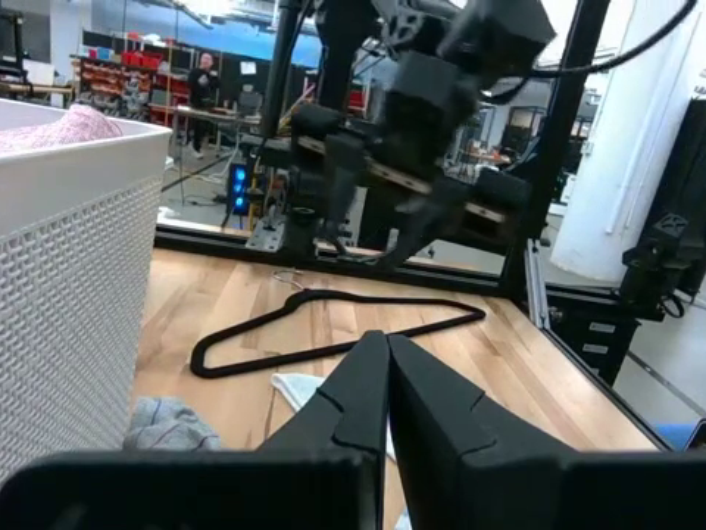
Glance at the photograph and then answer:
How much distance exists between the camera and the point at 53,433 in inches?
7.95

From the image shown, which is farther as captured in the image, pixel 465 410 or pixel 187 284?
pixel 187 284

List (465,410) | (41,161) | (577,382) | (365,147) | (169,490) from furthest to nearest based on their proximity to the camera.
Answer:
(577,382) > (365,147) > (41,161) > (465,410) > (169,490)

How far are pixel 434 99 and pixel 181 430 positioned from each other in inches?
11.41

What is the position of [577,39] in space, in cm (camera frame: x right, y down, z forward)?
(31.6, -31.9, 67.7)

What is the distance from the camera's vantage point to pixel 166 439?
1.069ft

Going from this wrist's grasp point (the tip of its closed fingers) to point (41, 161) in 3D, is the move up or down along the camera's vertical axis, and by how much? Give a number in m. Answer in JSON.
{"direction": "up", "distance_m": 0.054}

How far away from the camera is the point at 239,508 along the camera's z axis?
0.116 ft

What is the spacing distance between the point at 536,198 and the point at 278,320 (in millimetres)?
462

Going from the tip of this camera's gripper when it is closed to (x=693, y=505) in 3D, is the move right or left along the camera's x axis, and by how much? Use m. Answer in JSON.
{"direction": "right", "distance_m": 0.018}

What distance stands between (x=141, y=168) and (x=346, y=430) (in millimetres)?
225

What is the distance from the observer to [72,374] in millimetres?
210

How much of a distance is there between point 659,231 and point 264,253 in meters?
0.650

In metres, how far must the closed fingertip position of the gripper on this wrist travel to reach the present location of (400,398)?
0.024

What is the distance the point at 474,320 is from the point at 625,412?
22.7 centimetres

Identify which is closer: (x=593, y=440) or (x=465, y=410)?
(x=465, y=410)

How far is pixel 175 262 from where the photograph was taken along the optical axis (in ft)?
2.257

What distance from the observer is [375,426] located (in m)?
0.064

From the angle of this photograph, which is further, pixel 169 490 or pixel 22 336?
pixel 22 336

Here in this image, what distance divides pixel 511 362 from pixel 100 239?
506 mm

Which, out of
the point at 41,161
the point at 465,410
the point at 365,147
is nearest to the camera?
the point at 465,410

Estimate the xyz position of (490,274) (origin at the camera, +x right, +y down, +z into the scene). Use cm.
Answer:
(24.3, 1.7, 84.9)

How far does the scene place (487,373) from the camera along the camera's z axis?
1.816ft

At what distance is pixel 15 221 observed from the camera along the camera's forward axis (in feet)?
0.474

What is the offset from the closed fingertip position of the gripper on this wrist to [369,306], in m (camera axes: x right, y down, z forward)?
(0.015, 0.039, 0.562)

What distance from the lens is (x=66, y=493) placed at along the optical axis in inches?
1.36

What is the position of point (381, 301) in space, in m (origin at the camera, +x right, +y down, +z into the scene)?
(0.041, 0.052, 0.693)
